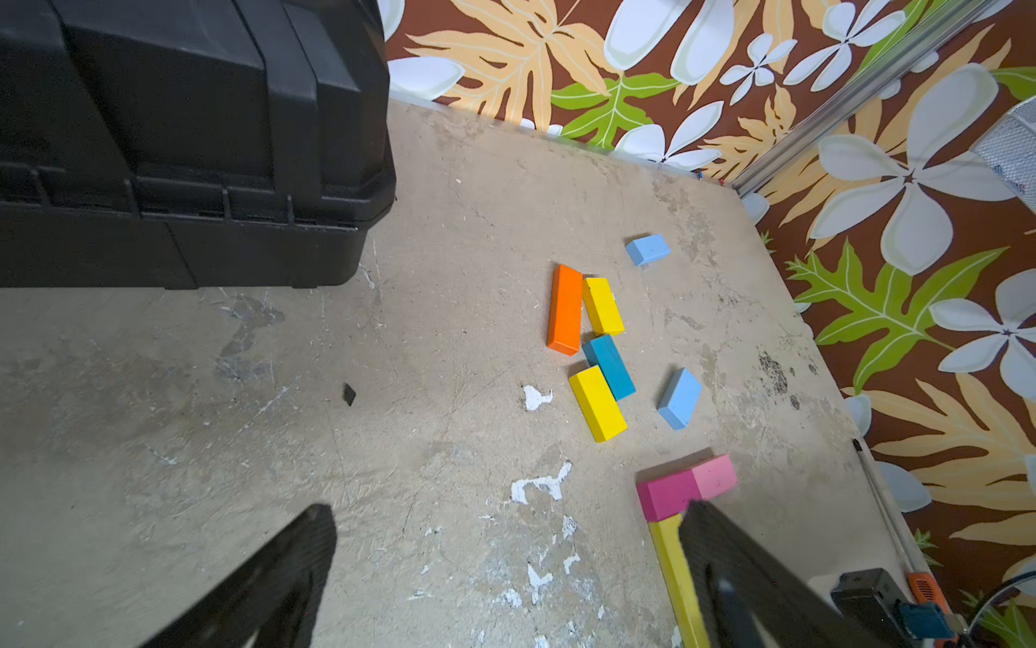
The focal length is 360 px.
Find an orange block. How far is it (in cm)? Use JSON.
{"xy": [566, 302], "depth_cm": 36.4}
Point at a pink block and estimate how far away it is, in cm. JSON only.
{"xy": [707, 480], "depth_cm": 35.0}
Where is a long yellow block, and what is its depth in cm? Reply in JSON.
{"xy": [663, 530], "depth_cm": 30.9}
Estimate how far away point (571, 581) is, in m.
0.272
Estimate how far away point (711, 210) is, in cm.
62.0
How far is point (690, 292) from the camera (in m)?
0.493
